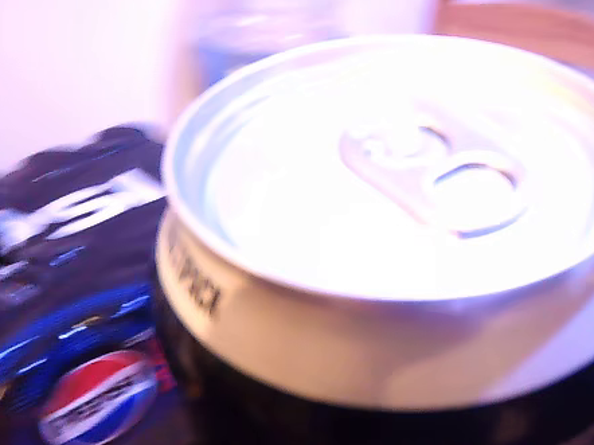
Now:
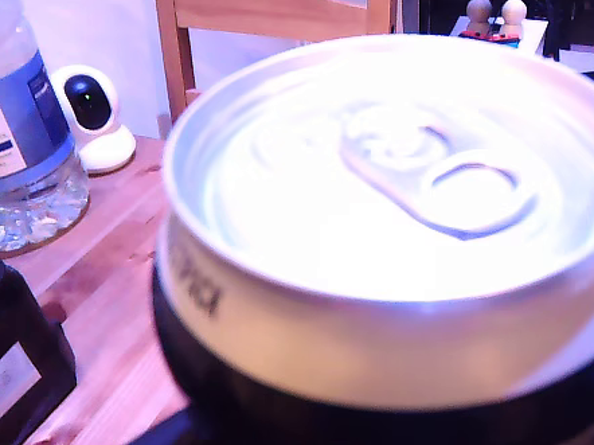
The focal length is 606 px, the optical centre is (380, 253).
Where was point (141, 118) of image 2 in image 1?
hidden
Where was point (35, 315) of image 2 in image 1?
hidden
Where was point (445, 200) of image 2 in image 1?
moved
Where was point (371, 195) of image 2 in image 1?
moved
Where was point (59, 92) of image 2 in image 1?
hidden
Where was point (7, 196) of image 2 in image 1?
hidden
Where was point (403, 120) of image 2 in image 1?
moved
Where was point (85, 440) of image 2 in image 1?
hidden
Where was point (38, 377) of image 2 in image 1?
hidden
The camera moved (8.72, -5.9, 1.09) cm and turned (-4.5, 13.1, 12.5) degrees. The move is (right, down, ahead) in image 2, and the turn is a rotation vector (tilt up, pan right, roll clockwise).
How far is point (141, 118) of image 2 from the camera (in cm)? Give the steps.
Same point in image 1: hidden, so can't triangulate
Depth by eye ≈ 92.4 cm
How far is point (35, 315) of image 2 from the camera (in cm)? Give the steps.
Same point in image 1: hidden, so can't triangulate
Depth by eye ≈ 44.1 cm
